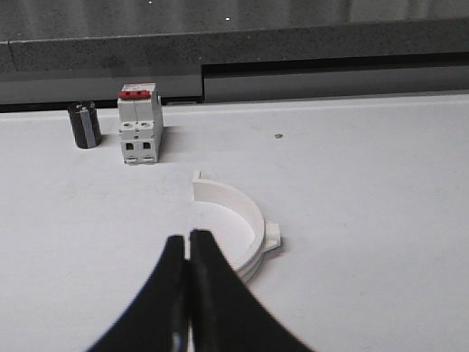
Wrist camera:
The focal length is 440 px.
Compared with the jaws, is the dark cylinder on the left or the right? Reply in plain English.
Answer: Easy: left.
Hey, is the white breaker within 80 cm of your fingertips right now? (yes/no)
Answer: Yes.
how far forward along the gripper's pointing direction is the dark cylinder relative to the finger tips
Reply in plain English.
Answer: 36.6 cm forward.
